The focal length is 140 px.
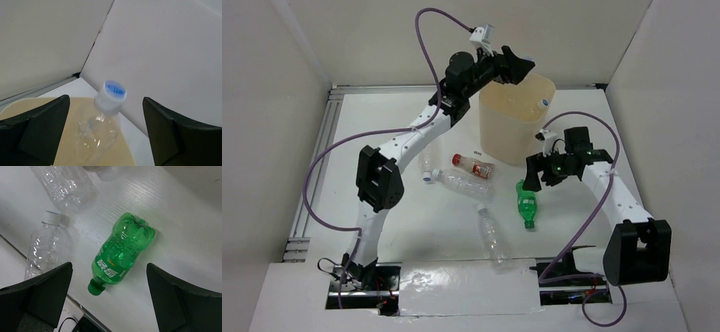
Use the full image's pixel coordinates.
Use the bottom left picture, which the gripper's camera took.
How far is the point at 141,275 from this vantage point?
25.2cm

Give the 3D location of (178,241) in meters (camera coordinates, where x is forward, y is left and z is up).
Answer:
(0.216, -0.102, 0.010)

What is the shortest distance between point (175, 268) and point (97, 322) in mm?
222

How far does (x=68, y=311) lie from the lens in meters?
0.340

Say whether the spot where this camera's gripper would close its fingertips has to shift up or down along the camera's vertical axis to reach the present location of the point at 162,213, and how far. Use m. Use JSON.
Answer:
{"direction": "up", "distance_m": 0.074}

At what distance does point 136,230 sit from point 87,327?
270 mm

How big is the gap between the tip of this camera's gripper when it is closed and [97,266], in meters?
0.072

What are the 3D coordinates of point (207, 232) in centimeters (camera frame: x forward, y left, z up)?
(19.8, -13.7, 2.3)

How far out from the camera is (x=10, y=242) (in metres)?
0.366

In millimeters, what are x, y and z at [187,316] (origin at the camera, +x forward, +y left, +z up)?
(66, -36, -34)

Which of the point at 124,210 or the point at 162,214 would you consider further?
the point at 124,210

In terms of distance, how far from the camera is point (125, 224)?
0.192 metres

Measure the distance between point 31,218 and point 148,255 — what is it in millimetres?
280

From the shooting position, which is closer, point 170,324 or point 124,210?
point 170,324

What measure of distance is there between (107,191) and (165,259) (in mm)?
156

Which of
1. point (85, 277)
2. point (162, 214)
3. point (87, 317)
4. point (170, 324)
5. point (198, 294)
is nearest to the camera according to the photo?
point (198, 294)

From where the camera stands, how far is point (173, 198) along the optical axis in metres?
0.204

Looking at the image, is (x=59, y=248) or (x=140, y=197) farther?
(x=59, y=248)

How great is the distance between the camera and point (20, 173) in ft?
0.976

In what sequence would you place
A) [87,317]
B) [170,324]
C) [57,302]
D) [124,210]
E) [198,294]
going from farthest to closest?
[87,317] → [124,210] → [57,302] → [170,324] → [198,294]

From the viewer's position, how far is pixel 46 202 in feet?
0.955

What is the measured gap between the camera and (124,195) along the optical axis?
0.753 feet

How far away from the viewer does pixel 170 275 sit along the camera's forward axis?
0.339ft

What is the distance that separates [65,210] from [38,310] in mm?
234

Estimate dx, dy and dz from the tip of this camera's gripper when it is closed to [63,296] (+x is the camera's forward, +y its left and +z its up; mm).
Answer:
(-27, 40, -25)

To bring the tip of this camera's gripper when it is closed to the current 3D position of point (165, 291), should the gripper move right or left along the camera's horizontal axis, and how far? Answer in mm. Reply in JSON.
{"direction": "right", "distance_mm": 42}

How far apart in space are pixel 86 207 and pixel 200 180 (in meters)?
0.189
